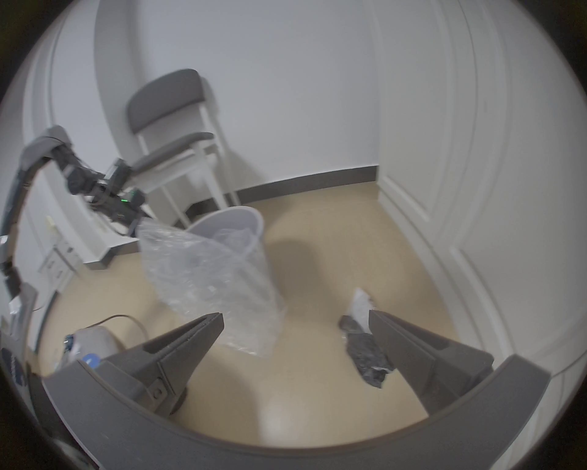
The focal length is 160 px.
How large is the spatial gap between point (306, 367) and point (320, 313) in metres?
0.136

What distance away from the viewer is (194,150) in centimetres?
36.0

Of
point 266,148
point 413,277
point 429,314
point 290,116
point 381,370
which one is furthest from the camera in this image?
point 266,148

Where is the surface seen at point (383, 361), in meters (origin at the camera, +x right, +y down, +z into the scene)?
(0.145, 0.204, 0.192)

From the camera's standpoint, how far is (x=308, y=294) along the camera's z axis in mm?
430

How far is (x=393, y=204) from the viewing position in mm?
554

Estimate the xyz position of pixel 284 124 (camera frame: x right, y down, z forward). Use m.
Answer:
(-0.043, -0.519, 0.651)

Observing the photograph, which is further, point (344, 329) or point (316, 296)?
point (316, 296)

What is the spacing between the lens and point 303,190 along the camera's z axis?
87.6 cm

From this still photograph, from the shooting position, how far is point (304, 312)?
1.290 feet

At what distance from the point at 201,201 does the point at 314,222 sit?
0.718 metres

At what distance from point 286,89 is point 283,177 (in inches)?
17.16

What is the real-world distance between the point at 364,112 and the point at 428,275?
0.744 meters

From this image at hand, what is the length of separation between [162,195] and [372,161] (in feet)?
3.740

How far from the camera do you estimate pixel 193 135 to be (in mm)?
339

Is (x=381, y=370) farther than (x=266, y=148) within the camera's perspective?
No

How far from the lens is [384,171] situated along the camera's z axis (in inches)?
21.44

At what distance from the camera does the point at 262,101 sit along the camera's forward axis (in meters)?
0.574

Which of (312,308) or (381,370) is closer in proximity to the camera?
(381,370)

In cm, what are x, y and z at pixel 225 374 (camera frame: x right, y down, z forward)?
(-16.8, 34.2, 29.0)

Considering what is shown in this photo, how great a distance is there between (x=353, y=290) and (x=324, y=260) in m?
0.139

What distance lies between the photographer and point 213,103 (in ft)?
1.819

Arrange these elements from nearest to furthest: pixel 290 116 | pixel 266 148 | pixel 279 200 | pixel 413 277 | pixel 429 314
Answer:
1. pixel 429 314
2. pixel 413 277
3. pixel 290 116
4. pixel 266 148
5. pixel 279 200
